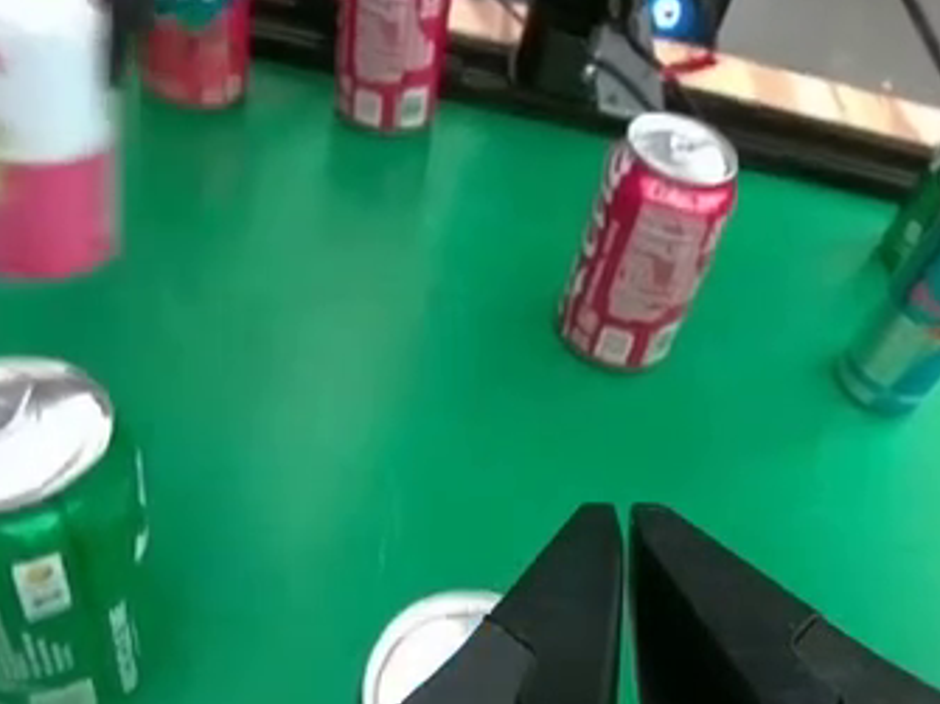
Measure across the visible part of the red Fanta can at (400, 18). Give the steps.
Actual span ≈ 6.3 cm
Opposite edges: (339, 14), (446, 22)
Span in pixels = √((446 - 339)² + (22 - 14)²) = 107 px
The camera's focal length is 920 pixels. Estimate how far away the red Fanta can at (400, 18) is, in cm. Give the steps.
Distance = focal length × actual span / span in pixels = 920 × 6.3 / 107 = 54.2 cm
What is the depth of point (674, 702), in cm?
8.4
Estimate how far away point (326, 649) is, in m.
0.351
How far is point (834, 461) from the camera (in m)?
0.487
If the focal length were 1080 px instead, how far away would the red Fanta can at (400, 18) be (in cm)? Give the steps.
Distance = focal length × actual span / span in pixels = 1080 × 6.3 / 107 = 63.6 cm
